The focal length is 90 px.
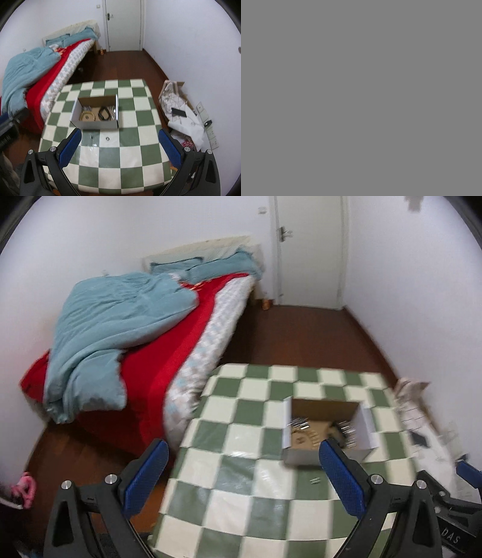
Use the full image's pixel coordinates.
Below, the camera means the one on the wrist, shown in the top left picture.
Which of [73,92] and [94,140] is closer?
[94,140]

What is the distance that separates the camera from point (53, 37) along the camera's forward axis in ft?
4.711

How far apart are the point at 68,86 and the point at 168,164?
2.229ft

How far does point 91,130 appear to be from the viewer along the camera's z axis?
35.2cm

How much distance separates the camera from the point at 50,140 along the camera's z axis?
1.012 ft

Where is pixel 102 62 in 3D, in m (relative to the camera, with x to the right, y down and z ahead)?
(-0.334, -0.779, 1.689)

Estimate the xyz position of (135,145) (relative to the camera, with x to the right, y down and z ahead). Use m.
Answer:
(0.056, 0.156, 0.309)

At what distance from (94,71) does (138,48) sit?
1.389 metres

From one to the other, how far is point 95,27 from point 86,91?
1.917 meters

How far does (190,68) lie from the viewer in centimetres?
68.0

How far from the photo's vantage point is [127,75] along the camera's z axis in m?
1.351

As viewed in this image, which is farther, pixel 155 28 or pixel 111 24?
pixel 111 24

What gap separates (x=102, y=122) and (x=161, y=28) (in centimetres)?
154.6

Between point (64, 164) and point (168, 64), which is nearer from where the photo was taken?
point (64, 164)

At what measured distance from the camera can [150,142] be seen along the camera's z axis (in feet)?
1.020

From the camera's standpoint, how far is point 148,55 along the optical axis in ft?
5.896

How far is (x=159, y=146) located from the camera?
29.8 centimetres
